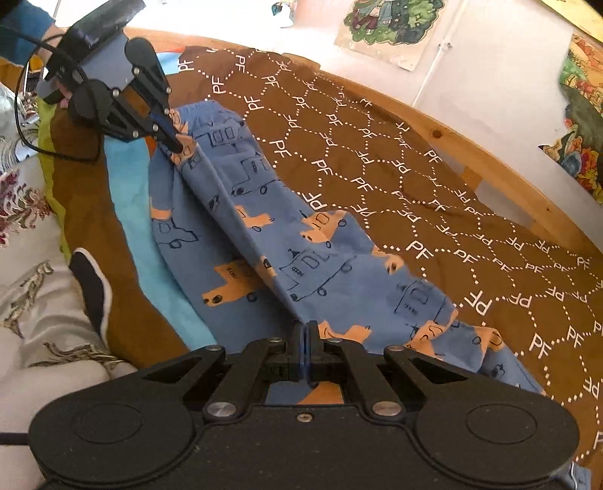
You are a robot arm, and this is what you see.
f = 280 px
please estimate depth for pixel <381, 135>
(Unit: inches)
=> 19.7
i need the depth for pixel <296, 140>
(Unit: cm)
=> 41.4
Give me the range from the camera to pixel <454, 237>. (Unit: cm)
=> 37.1
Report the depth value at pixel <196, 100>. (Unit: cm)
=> 34.9
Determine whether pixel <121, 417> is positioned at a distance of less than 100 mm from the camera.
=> Yes
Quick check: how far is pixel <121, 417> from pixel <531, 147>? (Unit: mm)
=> 711
